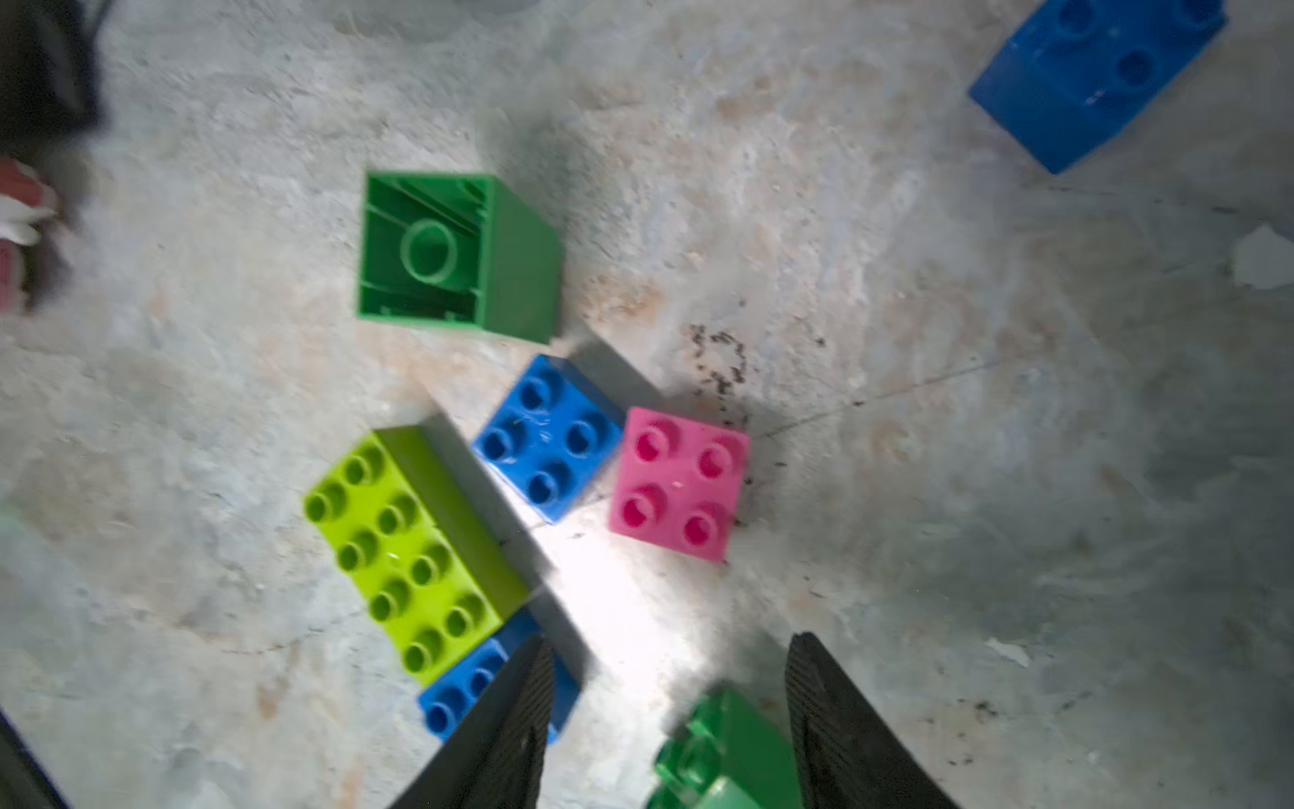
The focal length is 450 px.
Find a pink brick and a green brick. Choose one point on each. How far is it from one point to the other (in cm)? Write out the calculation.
Pink brick: at (680, 459), depth: about 11.6 cm
Green brick: at (438, 582), depth: about 12.9 cm
Offset across the image: about 7.7 cm
Depth offset = 12.9 - 11.6 = 1.3 cm
Total distance = sqrt(offset across the image^2 + depth offset^2) = sqrt(7.7^2 + 1.3^2) = 7.8 cm
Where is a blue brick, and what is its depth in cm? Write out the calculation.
Location: (555, 431)
Edge pixels: (505, 399), (596, 472)
Size in the image = sqrt((596 - 505)^2 + (472 - 399)^2) = 117 px
Real size: about 3.1 cm
Distance from the camera = focal length * real size / size in the image = 450 * 3.1 / 117 = 11.9 cm
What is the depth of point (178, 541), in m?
0.162
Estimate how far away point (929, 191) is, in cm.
12.5
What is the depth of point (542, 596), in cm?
14.4
